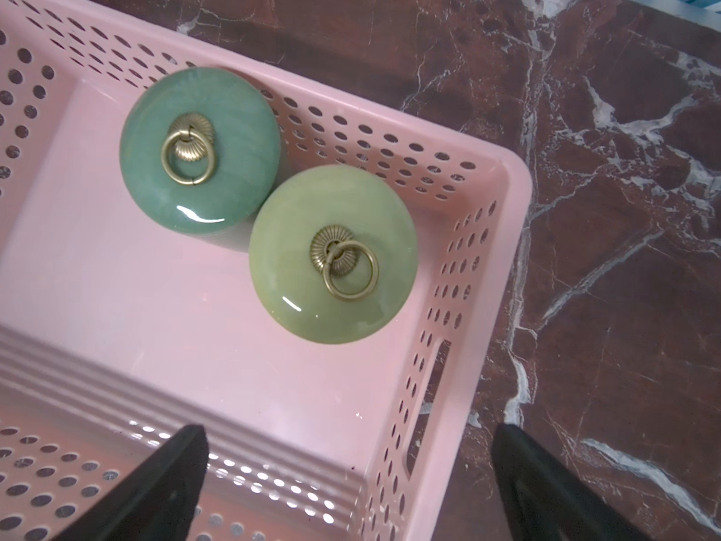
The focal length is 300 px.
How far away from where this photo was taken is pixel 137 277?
0.728 feet

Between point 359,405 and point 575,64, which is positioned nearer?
point 359,405

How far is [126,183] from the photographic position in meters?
0.144

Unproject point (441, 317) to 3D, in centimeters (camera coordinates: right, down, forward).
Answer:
(4.8, 2.6, 18.4)

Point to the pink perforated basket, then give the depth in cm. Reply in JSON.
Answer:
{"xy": [510, 183], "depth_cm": 15.4}

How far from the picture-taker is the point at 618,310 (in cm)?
23.6

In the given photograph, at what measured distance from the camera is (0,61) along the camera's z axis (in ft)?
0.604

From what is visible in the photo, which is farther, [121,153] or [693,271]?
[693,271]

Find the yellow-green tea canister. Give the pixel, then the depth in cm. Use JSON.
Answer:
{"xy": [298, 290], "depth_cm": 13.5}

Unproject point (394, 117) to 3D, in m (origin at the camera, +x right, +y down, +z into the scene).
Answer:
(0.017, -0.072, 0.154)

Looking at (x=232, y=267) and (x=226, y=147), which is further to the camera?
(x=232, y=267)

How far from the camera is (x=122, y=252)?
22.3 centimetres

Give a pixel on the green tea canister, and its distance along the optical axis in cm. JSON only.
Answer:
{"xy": [199, 196], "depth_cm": 13.9}

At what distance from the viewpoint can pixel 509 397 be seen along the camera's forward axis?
22.8 centimetres

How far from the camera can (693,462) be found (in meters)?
0.229

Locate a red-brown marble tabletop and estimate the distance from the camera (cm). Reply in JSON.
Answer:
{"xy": [625, 281], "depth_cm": 23.8}

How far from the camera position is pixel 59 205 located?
0.732ft

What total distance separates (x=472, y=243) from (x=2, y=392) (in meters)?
0.345

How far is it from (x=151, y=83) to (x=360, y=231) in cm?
18.9

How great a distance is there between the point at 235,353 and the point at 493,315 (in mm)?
176

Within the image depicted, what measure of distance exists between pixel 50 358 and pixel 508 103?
0.395 metres
